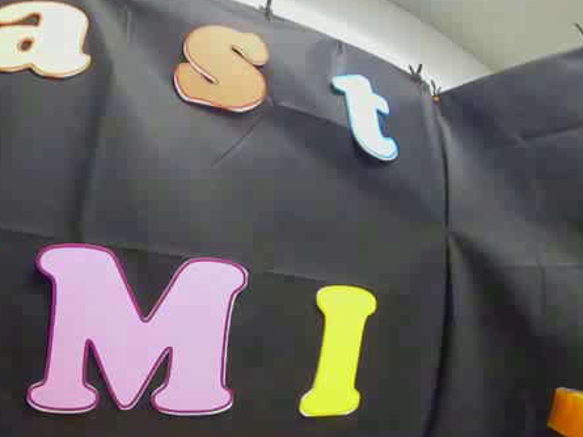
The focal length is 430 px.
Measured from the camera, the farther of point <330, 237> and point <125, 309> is point <330, 237>.
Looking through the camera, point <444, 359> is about 930 mm away.
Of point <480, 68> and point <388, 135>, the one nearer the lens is point <388, 135>.
